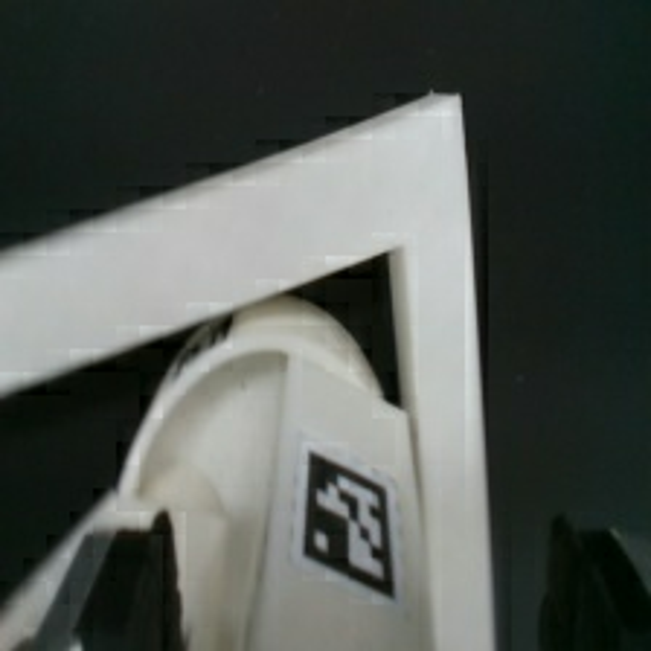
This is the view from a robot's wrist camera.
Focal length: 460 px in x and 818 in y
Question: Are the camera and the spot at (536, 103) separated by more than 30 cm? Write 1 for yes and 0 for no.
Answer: 0

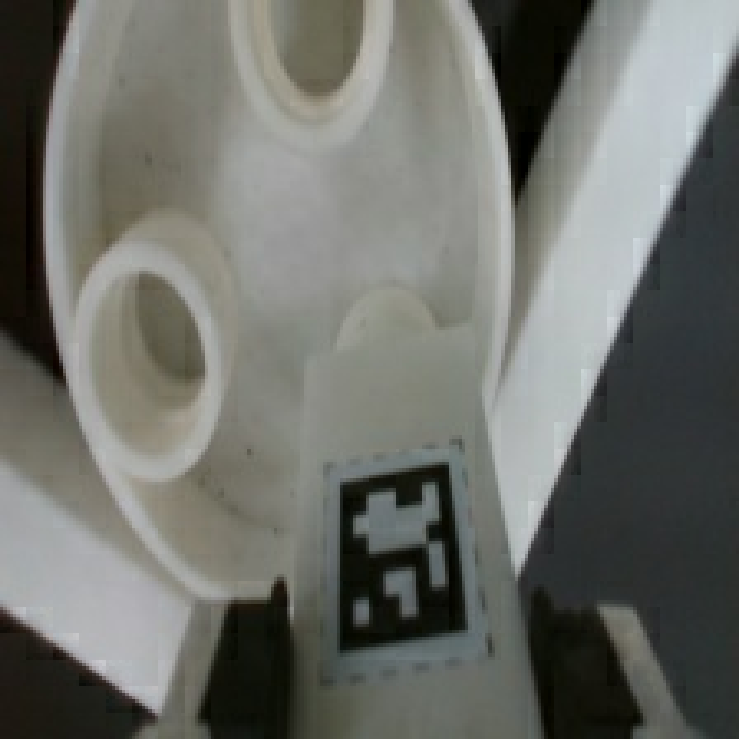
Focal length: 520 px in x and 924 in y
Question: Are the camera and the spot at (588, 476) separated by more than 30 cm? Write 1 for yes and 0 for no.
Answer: 0

